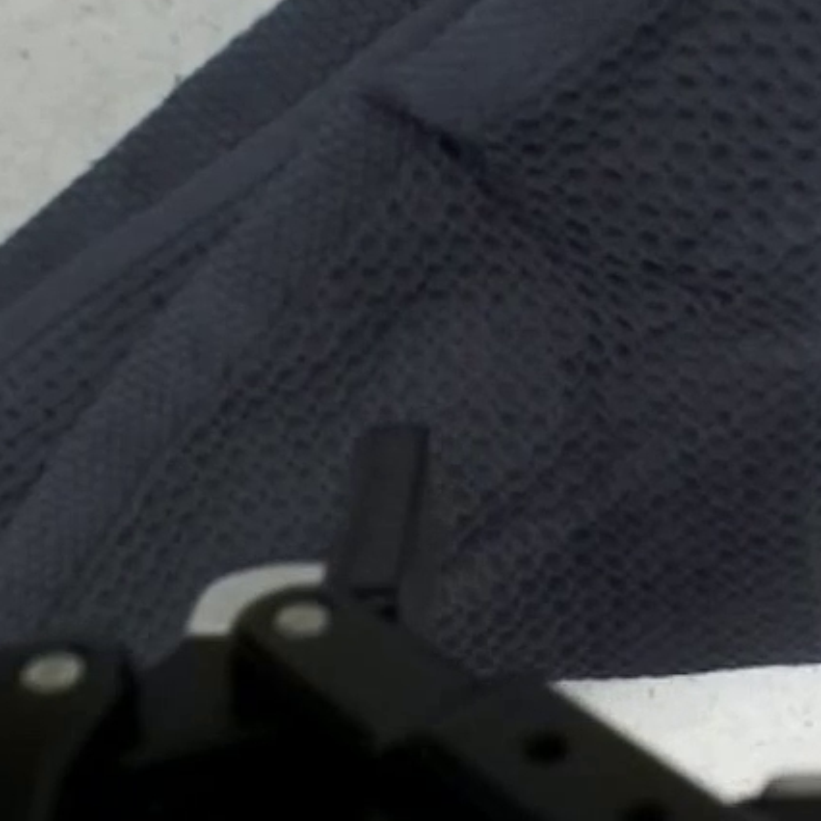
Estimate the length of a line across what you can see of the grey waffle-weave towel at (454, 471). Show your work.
Physical size: about 14.4 cm
Endpoints: (156, 110), (622, 673)
Size in pixels = sqrt((622 - 156)^2 + (673 - 110)^2) = 731 px
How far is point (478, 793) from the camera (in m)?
0.089
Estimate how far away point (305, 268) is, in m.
0.248
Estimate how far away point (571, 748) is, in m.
0.090
